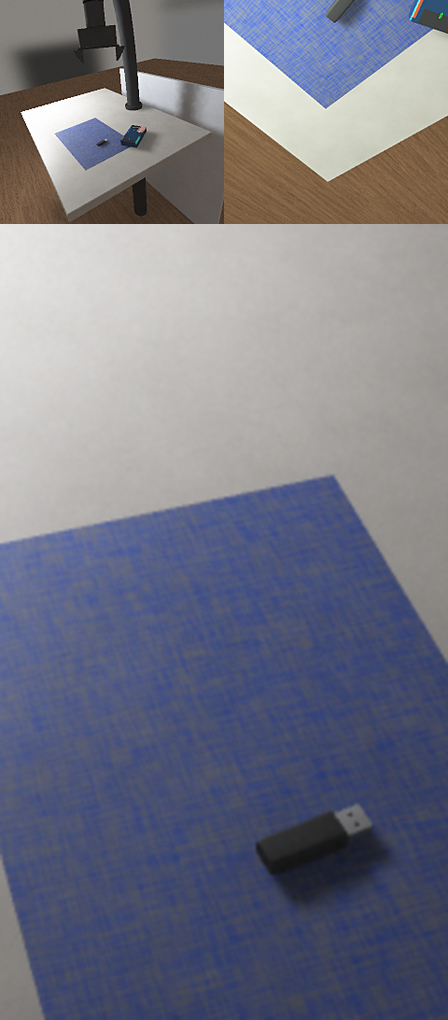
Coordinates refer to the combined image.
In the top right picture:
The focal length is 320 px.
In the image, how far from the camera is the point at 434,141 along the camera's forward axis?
152.2 cm

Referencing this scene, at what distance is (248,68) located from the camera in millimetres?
413

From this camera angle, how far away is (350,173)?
67.12 inches

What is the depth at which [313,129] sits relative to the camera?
468 millimetres

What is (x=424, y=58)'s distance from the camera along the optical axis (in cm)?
38.3

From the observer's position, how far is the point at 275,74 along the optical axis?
0.416 meters

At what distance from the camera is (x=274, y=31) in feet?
1.244

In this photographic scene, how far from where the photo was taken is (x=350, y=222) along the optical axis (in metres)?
1.973
